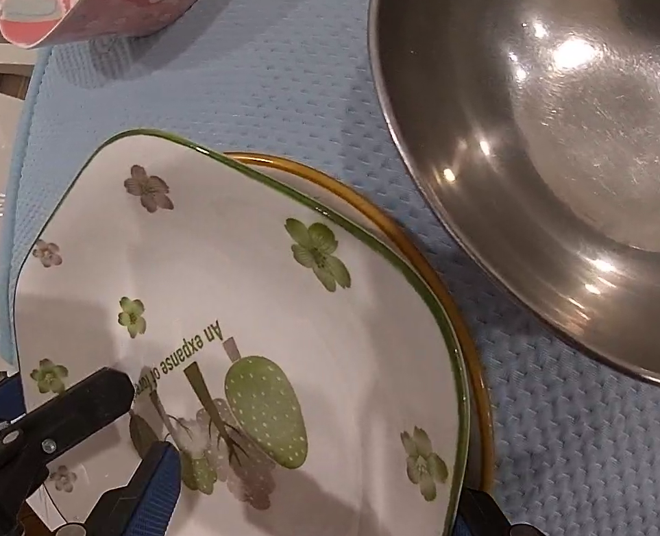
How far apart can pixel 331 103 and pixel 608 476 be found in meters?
0.15

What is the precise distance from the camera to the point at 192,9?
0.569 feet

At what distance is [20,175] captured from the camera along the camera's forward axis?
0.26 meters

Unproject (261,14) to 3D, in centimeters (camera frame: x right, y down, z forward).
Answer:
(-2.5, -10.9, 15.4)

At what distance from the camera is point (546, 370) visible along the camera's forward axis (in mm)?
107

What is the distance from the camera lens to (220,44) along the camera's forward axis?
0.16 metres

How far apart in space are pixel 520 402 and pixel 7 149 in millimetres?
471

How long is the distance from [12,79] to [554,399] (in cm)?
53.5

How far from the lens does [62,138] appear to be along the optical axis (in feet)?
0.73

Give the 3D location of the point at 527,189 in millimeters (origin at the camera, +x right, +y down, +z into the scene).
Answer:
(51, -22, 100)

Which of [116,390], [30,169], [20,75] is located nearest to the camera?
[116,390]

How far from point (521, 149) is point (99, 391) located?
15.5 centimetres

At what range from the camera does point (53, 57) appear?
0.785 ft

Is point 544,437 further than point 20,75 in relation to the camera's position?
No

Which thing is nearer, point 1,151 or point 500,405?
point 500,405

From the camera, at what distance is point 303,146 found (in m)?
0.14

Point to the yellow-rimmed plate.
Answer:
(480, 405)

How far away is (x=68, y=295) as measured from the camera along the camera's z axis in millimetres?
136
